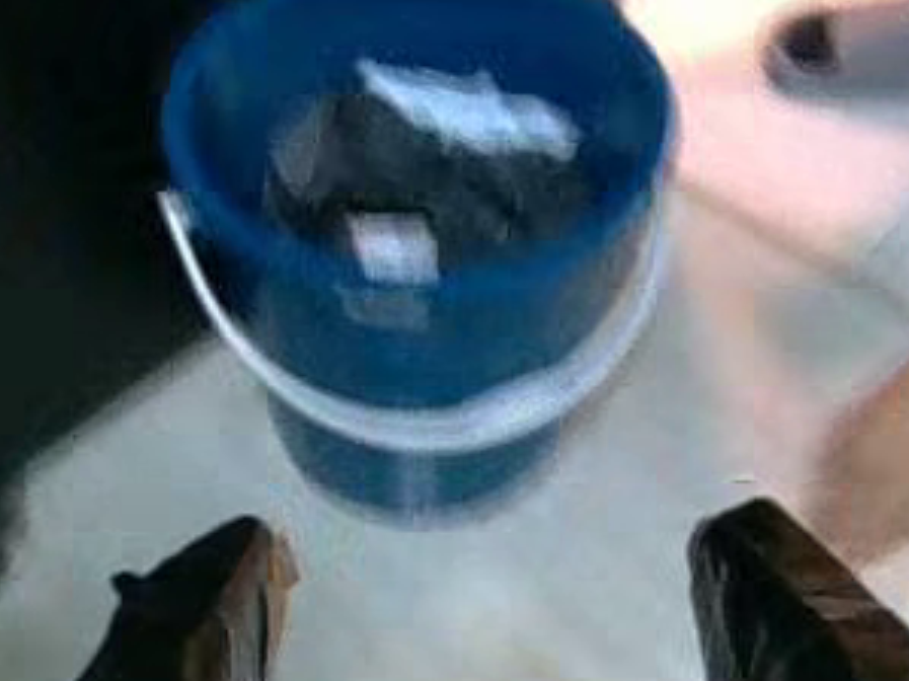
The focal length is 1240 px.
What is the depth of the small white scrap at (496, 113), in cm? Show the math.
Physical size ≈ 11.6 cm
Edges: (383, 101), (573, 122)
Size in the image = √((573 - 383)² + (122 - 101)²) = 191 px
Depth = focal length · physical size / size in the image = 1240 · 11.6 / 191 = 75.3 cm
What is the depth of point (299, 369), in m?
0.689
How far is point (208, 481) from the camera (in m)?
0.873
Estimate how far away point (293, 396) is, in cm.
71.4
